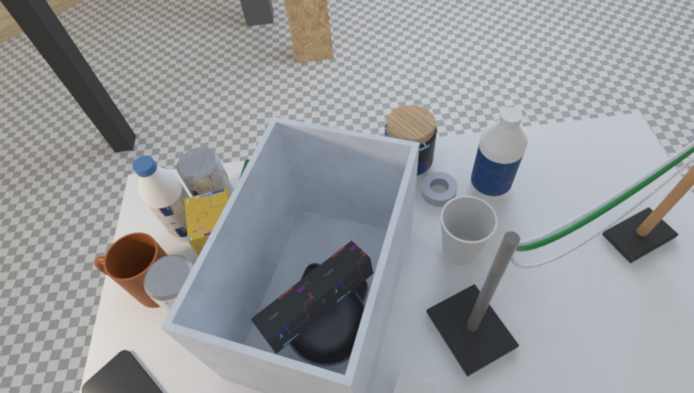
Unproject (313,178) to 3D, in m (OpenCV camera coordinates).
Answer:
(-0.052, -0.028, 0.698)

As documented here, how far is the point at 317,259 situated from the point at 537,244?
35.5cm

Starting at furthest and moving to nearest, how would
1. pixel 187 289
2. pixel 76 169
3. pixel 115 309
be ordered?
pixel 76 169 > pixel 115 309 > pixel 187 289

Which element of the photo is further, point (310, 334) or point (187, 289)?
point (310, 334)

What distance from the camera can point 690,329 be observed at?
0.635 meters

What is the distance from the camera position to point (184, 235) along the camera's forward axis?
75.9 cm

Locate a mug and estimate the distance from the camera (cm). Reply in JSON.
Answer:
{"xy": [131, 264], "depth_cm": 70.8}

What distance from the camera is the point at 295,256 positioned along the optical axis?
2.429 feet

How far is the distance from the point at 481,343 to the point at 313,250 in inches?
11.41

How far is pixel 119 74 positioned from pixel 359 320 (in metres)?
2.163

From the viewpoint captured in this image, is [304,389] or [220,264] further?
[220,264]

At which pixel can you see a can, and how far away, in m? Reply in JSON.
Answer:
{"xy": [203, 171], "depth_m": 0.700}

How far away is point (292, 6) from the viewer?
1.996 m

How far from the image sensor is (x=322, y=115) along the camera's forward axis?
6.682 ft

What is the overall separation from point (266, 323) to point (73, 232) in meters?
1.537

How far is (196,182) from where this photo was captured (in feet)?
2.304

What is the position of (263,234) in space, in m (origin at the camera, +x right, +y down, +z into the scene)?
(-0.118, 0.054, 0.652)

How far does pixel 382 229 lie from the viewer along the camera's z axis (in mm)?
757

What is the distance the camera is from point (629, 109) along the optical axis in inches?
75.80

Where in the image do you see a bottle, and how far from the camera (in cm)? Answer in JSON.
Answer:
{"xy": [163, 196], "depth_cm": 67.4}
